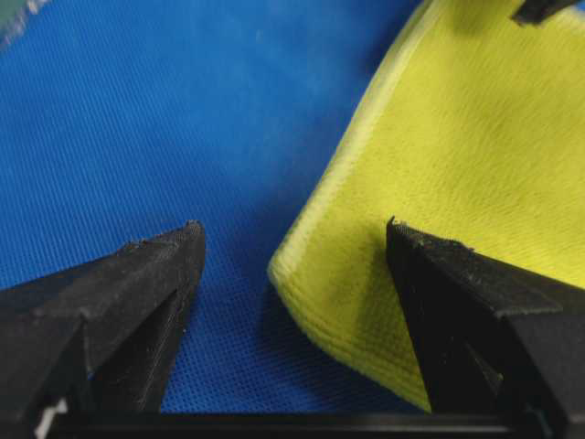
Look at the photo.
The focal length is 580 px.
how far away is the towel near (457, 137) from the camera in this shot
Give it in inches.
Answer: around 7.2 inches
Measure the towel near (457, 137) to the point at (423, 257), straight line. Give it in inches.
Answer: around 2.7 inches
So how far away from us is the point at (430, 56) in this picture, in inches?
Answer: around 7.6 inches
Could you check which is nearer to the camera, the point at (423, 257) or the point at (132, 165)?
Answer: the point at (423, 257)
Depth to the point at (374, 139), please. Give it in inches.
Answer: around 6.9 inches
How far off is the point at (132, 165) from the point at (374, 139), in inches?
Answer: around 2.9 inches
